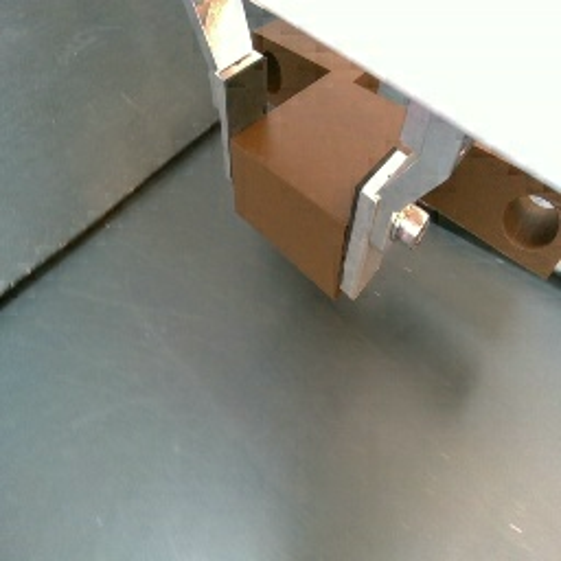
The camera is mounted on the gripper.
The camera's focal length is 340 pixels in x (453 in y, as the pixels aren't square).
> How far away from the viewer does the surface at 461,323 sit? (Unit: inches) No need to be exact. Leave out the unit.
7
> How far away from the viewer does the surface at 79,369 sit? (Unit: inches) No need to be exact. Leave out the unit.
7
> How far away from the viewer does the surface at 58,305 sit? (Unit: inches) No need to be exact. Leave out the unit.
8
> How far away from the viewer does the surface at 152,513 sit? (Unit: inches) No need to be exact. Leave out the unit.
6
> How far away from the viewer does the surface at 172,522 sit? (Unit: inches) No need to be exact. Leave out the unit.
6
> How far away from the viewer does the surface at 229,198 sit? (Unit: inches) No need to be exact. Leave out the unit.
10
